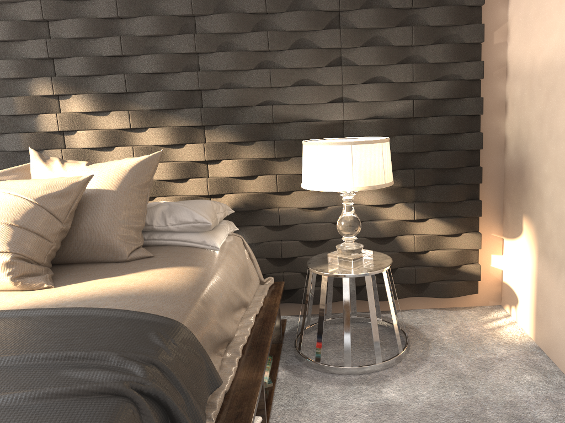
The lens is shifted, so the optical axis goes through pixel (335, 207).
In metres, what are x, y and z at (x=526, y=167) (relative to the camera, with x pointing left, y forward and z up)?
(-1.02, 2.59, 0.21)

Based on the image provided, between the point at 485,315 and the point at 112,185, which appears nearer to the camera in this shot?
the point at 112,185

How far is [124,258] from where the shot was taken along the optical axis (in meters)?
2.11

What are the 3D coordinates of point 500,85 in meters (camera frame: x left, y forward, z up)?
(-0.96, 2.84, 0.71)

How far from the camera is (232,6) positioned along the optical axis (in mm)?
2665

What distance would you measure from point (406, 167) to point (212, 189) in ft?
3.73

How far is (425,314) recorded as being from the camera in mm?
2980

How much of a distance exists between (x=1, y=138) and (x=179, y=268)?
5.06 ft

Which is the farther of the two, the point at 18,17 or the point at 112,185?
the point at 18,17

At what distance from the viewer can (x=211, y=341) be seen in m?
1.78

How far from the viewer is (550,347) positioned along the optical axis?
2.38 metres

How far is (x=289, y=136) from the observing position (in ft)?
9.14

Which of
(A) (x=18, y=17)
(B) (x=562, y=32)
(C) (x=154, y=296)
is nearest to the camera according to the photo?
(C) (x=154, y=296)

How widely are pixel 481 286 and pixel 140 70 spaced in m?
2.40

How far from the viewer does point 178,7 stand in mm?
2634

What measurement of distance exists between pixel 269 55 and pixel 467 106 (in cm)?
116

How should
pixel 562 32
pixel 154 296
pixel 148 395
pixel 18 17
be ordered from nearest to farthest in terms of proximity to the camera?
pixel 148 395
pixel 154 296
pixel 562 32
pixel 18 17

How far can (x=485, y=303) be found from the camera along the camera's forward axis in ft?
10.1

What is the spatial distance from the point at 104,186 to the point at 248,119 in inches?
35.8

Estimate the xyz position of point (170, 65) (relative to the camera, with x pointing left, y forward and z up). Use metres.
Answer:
(0.91, 2.68, 0.78)

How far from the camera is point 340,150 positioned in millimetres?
2202

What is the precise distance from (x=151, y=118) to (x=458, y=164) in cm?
178
